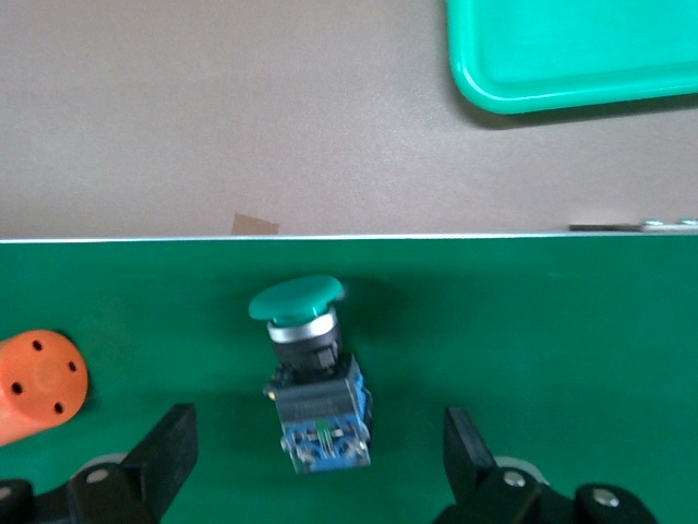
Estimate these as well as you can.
Question: Please tell me the depth of the point at [448, 457] as seen from the camera. Use centimeters. Say it as you would aloud.
Answer: Fourteen centimetres.

Question: Please tell me the depth of the point at [653, 76] as seen from the camera. Use centimeters. Say it as you would aloud.
Answer: Twenty-one centimetres.

Question: Please tell me the depth of the point at [249, 197] as seen from the camera. Use centimeters. Say it as you would aloud.
Answer: Twenty-six centimetres.

Question: Please tell me the depth of the point at [347, 497] as seen from the camera. Use centimeters. Say it as you would aloud.
Answer: Twenty centimetres.

Question: Please tell me the depth of the point at [390, 209] as seen from the camera. Use centimeters. Say it as you would aloud.
Answer: Twenty-five centimetres.

Question: Please tell me the depth of the point at [345, 354] as seen from the camera. Use centimeters. Say it as you would aloud.
Answer: Nineteen centimetres.

Question: i need the depth for the point at [455, 368]
Use centimeters. Say it as you would aloud.
Answer: Nineteen centimetres.

